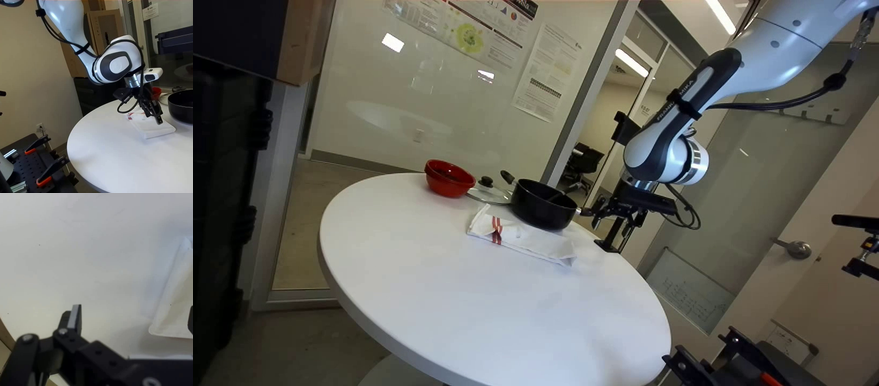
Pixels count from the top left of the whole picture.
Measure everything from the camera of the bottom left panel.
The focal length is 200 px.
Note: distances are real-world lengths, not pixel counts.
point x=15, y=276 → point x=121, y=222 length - 188 mm
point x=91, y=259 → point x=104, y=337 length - 156 mm
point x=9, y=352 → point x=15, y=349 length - 1785 mm
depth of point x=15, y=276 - 319 mm
